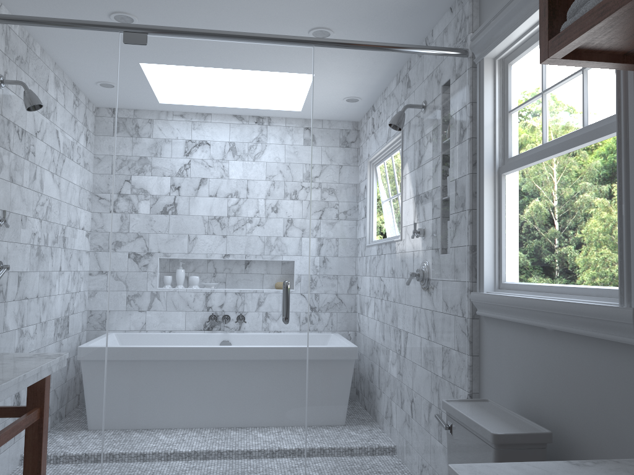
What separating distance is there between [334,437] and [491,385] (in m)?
3.18

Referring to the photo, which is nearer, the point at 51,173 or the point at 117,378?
the point at 117,378

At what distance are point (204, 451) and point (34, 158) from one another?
3542 millimetres

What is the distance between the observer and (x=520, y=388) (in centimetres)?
205

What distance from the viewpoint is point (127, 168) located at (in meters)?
6.88

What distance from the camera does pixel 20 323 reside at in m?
4.98

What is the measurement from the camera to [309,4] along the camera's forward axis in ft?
9.06

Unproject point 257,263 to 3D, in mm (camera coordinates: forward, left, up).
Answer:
(6623, 713, -310)

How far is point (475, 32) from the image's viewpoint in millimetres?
2432

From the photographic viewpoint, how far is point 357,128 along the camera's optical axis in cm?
773

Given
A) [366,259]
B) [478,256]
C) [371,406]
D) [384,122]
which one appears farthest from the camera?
[384,122]

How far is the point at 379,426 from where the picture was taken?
5578mm

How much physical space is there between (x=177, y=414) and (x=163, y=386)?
285mm

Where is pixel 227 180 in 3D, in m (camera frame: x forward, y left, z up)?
(6.96, 1.13, 0.73)

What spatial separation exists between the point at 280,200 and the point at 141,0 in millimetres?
4304

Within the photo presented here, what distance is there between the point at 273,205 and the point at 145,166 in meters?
1.69

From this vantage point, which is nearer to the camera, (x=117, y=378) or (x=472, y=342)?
(x=472, y=342)

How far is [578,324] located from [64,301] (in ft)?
17.3

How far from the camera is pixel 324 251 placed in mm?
6809

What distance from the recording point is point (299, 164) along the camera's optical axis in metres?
7.27

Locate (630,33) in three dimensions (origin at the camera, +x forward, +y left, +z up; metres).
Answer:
(1.17, -0.67, 0.44)

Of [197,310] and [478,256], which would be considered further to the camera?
[197,310]

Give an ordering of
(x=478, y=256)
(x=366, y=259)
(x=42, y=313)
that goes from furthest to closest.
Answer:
(x=366, y=259) → (x=42, y=313) → (x=478, y=256)
